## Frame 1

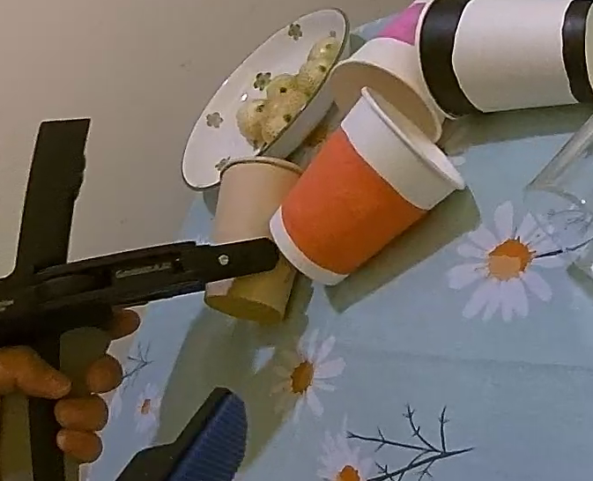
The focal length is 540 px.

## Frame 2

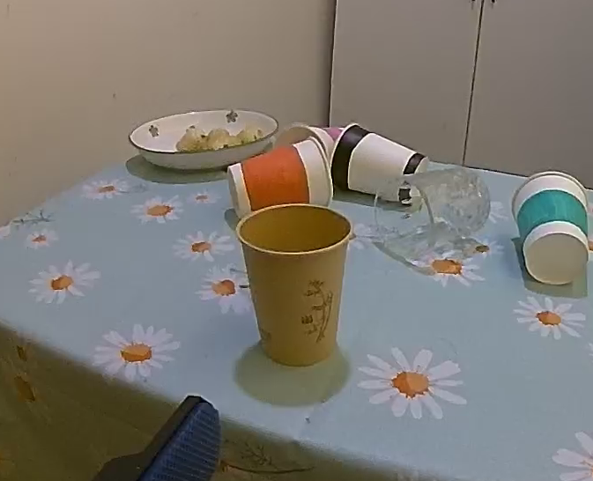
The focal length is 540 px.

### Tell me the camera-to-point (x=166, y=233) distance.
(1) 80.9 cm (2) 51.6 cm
2

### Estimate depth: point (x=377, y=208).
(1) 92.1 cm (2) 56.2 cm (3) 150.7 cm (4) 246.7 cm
2

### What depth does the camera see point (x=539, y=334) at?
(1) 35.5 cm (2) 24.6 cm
1

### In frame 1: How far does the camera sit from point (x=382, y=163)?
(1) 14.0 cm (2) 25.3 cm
2

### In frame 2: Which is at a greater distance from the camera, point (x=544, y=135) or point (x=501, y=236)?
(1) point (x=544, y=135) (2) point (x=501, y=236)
1

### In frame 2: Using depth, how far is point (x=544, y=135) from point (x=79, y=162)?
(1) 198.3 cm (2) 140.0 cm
2

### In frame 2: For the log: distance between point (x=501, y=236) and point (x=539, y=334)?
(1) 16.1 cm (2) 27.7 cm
1

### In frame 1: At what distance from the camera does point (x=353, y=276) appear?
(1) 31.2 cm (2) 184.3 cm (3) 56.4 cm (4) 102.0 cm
1

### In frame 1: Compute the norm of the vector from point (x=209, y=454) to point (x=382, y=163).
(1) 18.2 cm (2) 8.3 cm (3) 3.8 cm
1

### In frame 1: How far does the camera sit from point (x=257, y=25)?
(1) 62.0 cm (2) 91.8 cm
2

